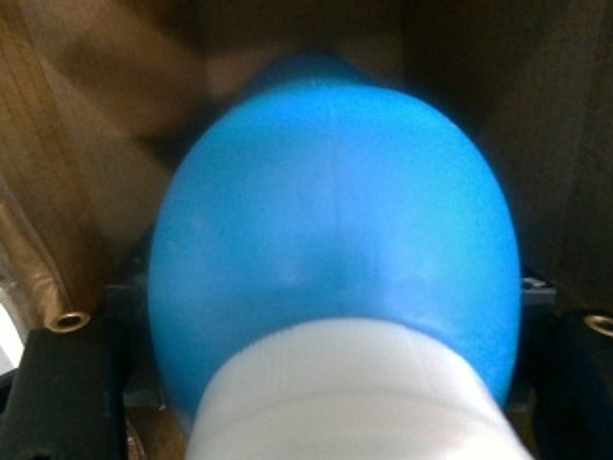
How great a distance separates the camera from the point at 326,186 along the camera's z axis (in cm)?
6.2

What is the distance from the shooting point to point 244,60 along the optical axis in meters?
0.185

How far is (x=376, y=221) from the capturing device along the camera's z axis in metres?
0.063

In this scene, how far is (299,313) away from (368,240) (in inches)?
0.58

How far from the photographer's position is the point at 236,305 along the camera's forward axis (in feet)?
0.208

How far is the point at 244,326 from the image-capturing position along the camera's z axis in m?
0.063

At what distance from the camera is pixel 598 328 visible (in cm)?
7.5

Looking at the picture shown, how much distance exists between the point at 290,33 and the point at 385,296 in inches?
6.13

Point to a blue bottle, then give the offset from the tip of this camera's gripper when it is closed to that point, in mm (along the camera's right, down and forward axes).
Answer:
(336, 238), offset (5, -5, -51)

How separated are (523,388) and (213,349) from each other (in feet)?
0.199

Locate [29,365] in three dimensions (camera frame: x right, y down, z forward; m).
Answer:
(-0.042, 0.021, 0.060)

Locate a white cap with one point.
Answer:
[355,397]

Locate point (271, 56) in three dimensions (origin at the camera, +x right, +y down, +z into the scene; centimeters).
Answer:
(-1.6, -7.8, 18.6)

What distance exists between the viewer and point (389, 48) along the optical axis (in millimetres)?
189

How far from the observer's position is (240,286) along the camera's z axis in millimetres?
63

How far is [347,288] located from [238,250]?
17mm
